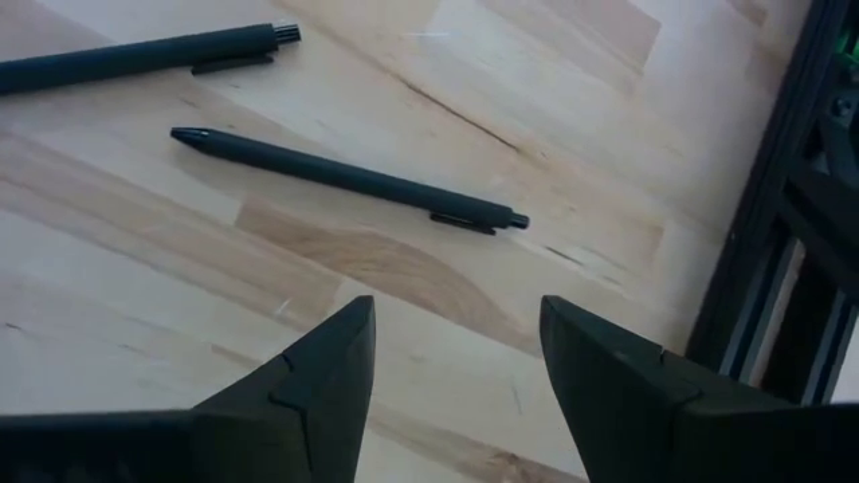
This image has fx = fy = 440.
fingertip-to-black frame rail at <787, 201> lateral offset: Right 16.3 cm
